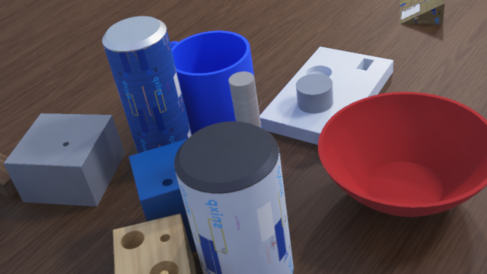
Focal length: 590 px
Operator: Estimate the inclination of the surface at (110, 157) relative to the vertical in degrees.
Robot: 0°.
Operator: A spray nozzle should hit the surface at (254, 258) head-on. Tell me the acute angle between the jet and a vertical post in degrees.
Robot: 90°.
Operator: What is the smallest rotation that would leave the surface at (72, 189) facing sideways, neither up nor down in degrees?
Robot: 0°.
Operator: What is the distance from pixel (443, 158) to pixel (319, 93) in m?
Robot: 0.125 m.
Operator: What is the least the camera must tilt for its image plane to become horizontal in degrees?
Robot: 51°.
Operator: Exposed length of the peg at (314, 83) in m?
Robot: 0.022 m.
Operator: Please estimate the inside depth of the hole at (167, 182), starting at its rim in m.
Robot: 0.004 m.
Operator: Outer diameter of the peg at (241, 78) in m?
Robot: 0.018 m.
